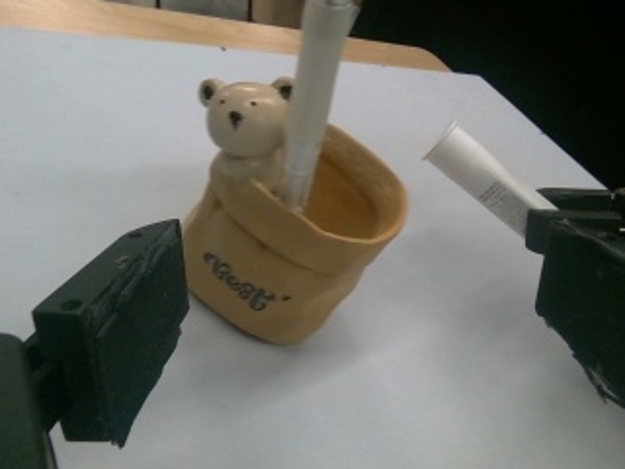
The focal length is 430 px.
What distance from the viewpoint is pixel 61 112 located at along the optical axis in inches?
9.64

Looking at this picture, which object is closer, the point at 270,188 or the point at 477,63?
the point at 270,188

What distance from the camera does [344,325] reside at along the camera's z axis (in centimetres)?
22.0

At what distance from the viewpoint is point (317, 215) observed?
0.221 metres

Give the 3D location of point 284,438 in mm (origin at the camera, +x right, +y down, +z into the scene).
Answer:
(-11, 82, 170)

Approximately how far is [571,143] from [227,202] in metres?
1.135

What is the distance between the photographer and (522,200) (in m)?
0.217

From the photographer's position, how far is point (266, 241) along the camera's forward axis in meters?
0.152

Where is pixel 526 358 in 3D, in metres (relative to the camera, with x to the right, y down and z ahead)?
(0.130, 0.075, 0.254)

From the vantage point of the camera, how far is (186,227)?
18.1cm

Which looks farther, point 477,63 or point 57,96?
point 477,63

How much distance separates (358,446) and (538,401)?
12.0 cm

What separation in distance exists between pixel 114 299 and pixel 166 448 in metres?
0.109

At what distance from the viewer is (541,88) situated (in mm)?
1074

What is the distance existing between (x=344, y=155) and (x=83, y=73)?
196 millimetres

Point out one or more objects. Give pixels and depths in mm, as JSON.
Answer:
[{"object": "white pen", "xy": [311, 98], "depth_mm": 115}]

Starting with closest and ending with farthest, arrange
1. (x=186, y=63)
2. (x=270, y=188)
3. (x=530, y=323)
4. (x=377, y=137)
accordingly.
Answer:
(x=270, y=188) → (x=530, y=323) → (x=186, y=63) → (x=377, y=137)

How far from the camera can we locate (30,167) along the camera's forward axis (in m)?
0.211
